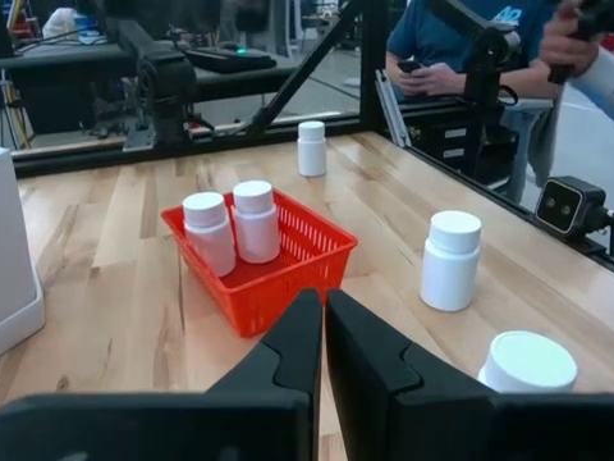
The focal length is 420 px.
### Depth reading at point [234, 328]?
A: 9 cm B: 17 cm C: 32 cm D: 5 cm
C

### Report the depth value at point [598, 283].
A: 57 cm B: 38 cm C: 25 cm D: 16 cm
B

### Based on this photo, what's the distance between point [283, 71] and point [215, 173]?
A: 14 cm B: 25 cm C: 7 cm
B

